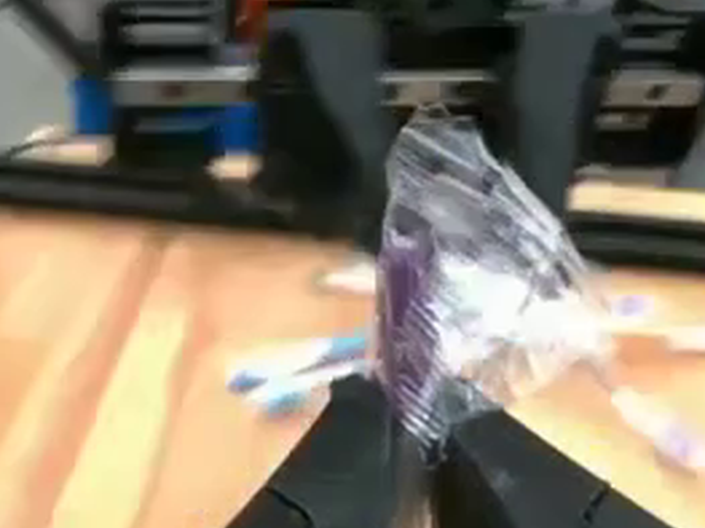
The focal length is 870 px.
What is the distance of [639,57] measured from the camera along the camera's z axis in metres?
0.264

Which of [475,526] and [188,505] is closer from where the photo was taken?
[475,526]

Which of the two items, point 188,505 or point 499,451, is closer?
point 499,451

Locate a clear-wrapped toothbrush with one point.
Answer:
[454, 304]

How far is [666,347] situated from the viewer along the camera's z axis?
623 millimetres

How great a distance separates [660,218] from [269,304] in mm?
372

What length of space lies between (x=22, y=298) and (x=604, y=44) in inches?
18.88

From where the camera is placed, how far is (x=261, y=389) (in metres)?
0.530

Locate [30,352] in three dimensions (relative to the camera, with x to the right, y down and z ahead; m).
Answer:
(-0.205, 0.056, 0.539)

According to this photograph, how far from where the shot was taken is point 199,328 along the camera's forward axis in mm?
584

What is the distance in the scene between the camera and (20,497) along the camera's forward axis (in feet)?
1.418

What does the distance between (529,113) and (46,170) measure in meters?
0.612

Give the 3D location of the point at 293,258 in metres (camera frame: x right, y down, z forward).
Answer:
(-0.048, -0.004, 0.684)

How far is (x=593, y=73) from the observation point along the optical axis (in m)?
0.223

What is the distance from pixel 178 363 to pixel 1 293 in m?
0.152

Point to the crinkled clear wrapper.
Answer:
[422, 403]

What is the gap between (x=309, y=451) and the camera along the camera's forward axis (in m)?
0.082

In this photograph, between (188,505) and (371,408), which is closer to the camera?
(371,408)

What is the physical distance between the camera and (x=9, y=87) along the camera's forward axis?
128.01 inches
